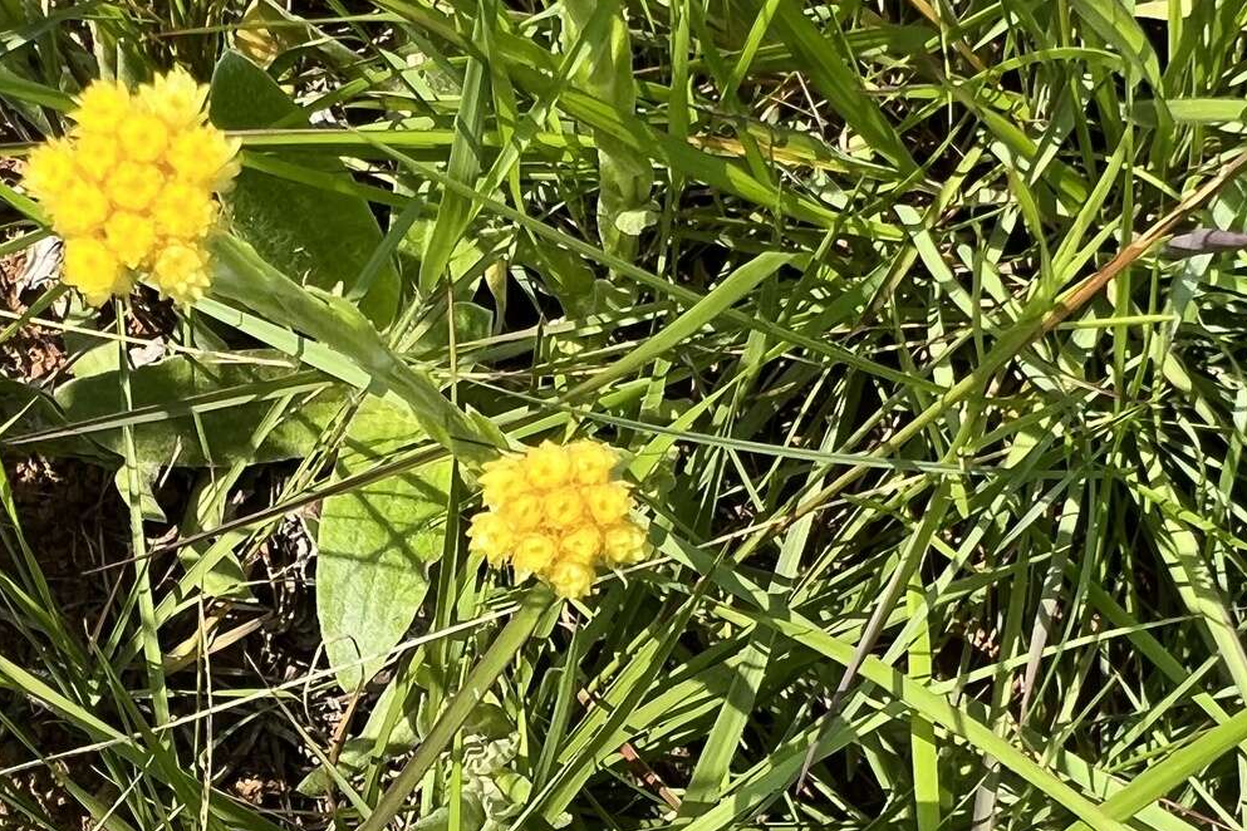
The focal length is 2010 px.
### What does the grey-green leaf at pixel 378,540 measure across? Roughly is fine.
around 2 cm

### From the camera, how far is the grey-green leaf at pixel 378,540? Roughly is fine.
around 30 cm

